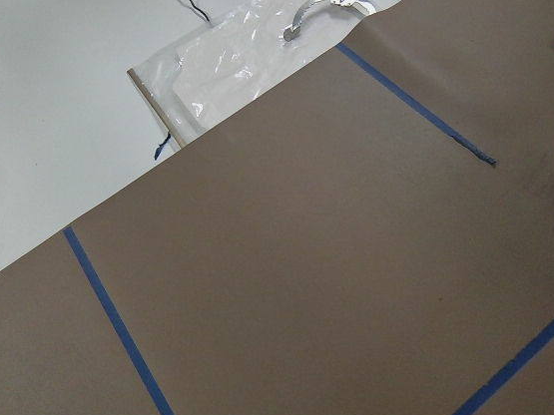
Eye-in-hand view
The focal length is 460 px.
**Question:** Along the camera's optical axis, how much farther is the spot at pixel (35, 127) than the spot at pixel (111, 306) (inches)? Answer in JSON.
**Answer:** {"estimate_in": 11.4}

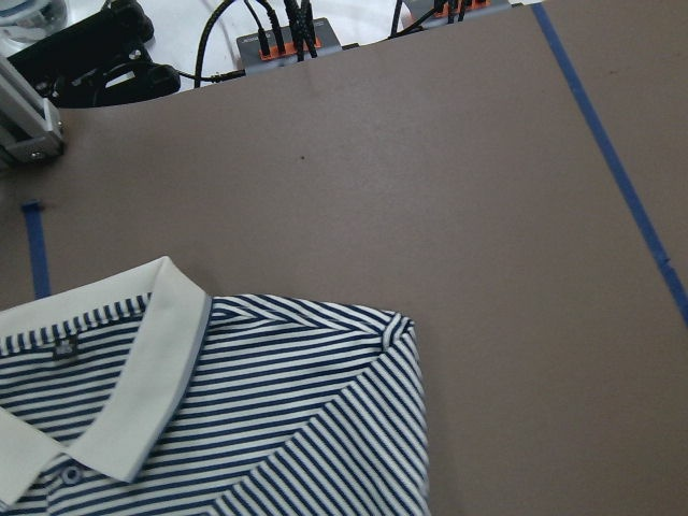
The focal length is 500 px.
**Question:** Along the camera's optical axis, how much farther is the spot at pixel (586, 63) than the spot at pixel (139, 483) (inches)? Answer in JSON.
**Answer:** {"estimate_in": 3.8}

